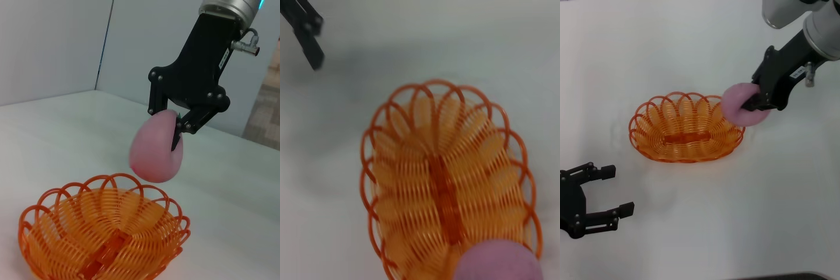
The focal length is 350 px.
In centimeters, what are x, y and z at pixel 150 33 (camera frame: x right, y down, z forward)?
(2.4, -23.6, 79.1)

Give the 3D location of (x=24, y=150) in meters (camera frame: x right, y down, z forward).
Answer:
(-0.150, 0.014, 0.463)

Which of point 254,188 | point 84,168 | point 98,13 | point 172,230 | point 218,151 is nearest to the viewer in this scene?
point 172,230

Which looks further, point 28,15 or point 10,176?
point 28,15

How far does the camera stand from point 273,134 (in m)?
2.873

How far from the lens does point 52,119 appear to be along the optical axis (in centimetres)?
59.6

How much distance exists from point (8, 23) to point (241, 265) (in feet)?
1.530

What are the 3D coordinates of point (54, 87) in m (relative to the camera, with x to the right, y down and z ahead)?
(-0.169, -0.105, 0.709)

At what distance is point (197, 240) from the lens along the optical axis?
364 millimetres

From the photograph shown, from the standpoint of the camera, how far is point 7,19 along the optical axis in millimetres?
541

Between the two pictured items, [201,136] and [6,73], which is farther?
[201,136]

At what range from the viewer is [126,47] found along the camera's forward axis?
814 millimetres

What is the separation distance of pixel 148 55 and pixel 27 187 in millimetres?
506

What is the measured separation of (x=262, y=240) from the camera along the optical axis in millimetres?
394

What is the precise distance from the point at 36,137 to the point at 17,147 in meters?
0.049

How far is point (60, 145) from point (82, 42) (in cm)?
31.6

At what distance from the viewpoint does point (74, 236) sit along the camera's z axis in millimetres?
303

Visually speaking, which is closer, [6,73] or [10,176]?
[10,176]

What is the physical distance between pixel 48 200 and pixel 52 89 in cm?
38.3

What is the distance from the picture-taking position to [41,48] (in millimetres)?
632

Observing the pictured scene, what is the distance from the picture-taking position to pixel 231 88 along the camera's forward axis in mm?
774

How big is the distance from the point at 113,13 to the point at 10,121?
0.384m

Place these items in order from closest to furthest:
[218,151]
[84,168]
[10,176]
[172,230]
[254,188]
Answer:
1. [172,230]
2. [10,176]
3. [84,168]
4. [254,188]
5. [218,151]
